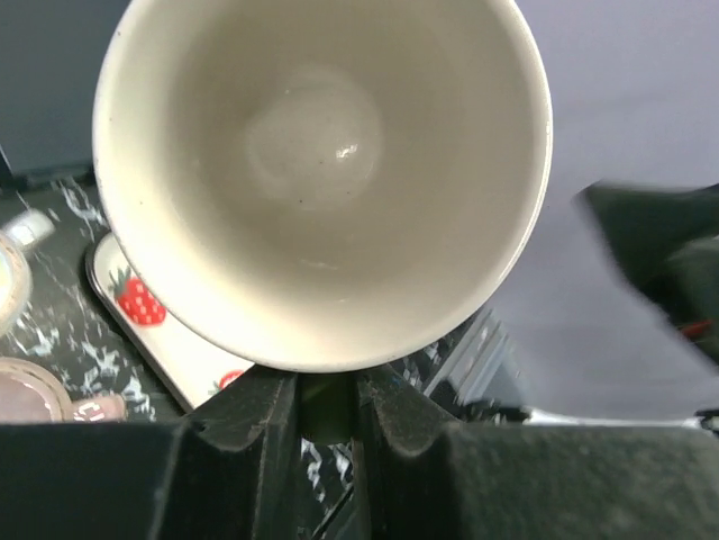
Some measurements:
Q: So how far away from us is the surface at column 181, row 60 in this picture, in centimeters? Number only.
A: 9.4
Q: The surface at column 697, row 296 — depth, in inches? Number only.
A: 8.0
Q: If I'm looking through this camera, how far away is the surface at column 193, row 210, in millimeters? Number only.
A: 109
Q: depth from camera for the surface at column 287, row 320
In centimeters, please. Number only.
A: 10.7
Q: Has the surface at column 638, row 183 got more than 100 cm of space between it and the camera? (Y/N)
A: N
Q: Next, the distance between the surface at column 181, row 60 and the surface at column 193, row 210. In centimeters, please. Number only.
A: 3.2
